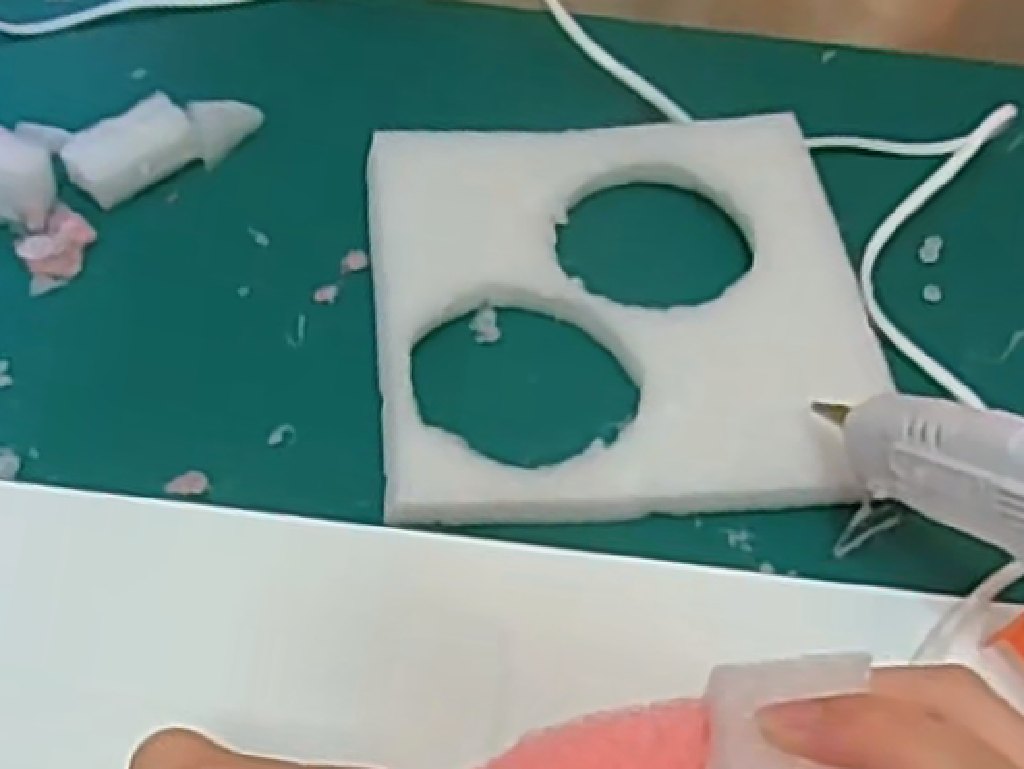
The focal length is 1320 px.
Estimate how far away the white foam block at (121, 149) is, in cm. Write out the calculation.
Endpoints: (71, 182), (191, 120)
Physical span: about 5.4 cm
Span in the image = sqrt((191 - 71)^2 + (182 - 120)^2) = 135 px
Distance from the camera = focal length * physical span / span in the image = 1320 * 5.4 / 135 = 52.8 cm
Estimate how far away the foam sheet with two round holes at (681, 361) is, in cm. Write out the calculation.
Endpoints: (376, 358), (887, 361)
Physical span: about 19.0 cm
Span in the image = sqrt((887 - 376)^2 + (361 - 358)^2) = 511 px
Distance from the camera = focal length * physical span / span in the image = 1320 * 19.0 / 511 = 49.1 cm
